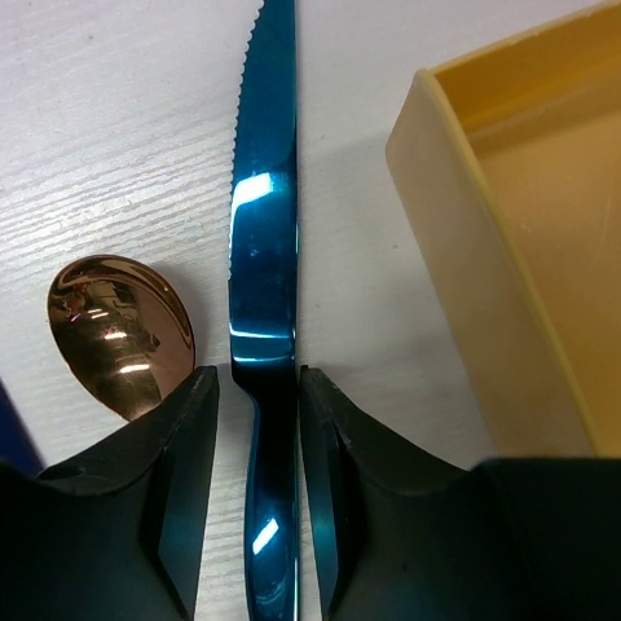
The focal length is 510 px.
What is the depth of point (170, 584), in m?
0.072
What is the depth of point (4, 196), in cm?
15.5
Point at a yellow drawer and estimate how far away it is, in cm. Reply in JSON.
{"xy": [456, 246], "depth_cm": 10.8}
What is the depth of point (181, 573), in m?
0.083
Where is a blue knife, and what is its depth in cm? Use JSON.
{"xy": [264, 232], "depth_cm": 14.4}
